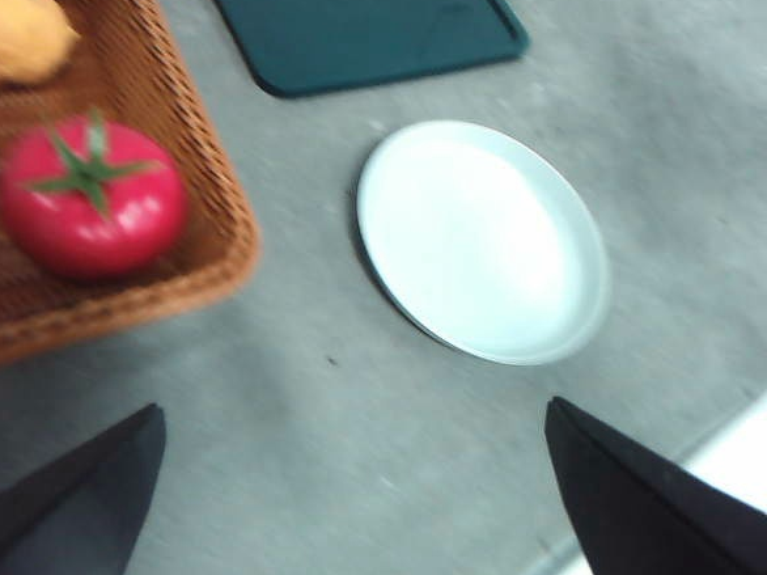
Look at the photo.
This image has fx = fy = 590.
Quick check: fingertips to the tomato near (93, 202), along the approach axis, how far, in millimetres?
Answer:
Looks like 152 millimetres.
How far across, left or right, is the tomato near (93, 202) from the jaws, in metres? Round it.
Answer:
About 0.12 metres to the left.
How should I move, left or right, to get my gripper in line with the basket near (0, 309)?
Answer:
Left!
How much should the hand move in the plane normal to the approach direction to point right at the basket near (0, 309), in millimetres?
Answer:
The gripper should go 177 millimetres to the left and 49 millimetres down.
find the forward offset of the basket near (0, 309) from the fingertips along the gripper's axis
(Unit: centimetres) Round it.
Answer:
Around 17 centimetres to go.
